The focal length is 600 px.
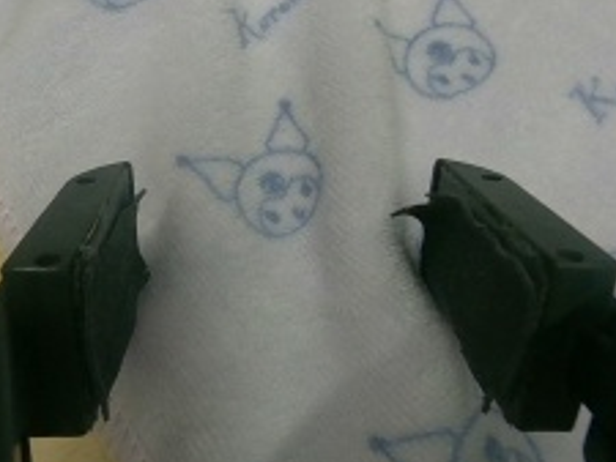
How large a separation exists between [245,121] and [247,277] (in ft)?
0.10

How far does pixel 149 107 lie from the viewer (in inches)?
4.70

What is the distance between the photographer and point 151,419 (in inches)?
3.70

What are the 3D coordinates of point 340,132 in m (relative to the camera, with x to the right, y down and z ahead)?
(0.006, -0.019, 0.113)

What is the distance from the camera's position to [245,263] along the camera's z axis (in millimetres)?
102

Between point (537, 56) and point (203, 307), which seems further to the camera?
point (537, 56)

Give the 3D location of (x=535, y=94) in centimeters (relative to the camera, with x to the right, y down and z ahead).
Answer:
(4.6, -2.8, 12.6)

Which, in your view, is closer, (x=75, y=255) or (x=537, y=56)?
(x=75, y=255)

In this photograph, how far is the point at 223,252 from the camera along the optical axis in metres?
0.10

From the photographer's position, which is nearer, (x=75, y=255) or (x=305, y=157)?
(x=75, y=255)

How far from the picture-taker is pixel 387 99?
0.390ft

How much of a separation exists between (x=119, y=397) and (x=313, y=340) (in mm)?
32

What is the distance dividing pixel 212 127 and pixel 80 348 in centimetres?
5.4

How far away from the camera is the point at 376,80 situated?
12.0 cm

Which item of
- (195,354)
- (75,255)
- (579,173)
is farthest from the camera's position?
(579,173)

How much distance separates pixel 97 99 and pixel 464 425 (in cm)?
9.4

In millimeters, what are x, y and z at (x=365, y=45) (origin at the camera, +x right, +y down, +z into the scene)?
(11, -39, 124)

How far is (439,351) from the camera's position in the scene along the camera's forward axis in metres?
0.10

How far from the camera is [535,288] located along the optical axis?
76 millimetres

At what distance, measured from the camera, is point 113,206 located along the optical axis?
0.08m

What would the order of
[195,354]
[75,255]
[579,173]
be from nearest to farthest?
[75,255] → [195,354] → [579,173]

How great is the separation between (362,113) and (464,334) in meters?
0.05

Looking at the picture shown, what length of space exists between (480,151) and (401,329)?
4.1 centimetres
